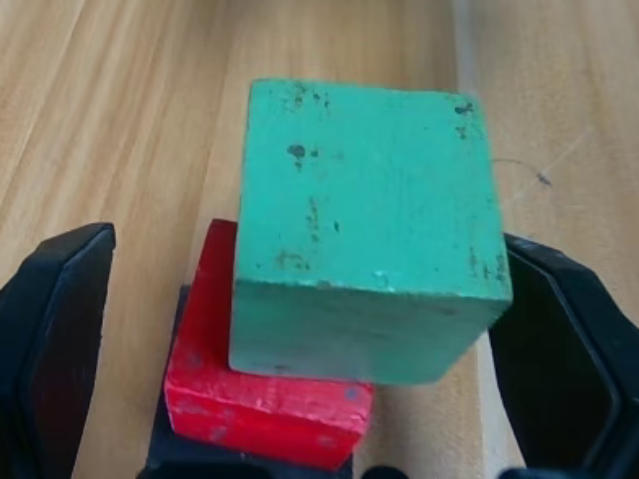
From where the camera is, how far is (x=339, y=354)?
116mm

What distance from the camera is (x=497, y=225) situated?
0.103 metres

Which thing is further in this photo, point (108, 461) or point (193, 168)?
point (193, 168)

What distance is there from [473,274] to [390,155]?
24 mm

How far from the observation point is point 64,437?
0.088m

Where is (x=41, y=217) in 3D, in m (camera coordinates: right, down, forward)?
(-0.082, -0.006, 0.180)

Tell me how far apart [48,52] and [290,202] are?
0.158 m

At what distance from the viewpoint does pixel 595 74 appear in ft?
0.786

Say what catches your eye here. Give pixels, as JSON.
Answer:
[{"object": "red top shows", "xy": [219, 318]}]

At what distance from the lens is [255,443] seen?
0.142 metres

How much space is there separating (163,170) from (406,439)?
0.345ft

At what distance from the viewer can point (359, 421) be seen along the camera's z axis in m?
0.124

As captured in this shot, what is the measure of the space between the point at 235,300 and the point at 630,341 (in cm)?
5.6

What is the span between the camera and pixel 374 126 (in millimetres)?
111

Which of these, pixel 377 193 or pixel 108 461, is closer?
pixel 377 193

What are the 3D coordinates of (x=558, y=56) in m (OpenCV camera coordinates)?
(0.087, -0.068, 0.243)

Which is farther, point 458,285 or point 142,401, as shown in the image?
point 142,401

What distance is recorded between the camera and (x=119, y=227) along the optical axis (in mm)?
183
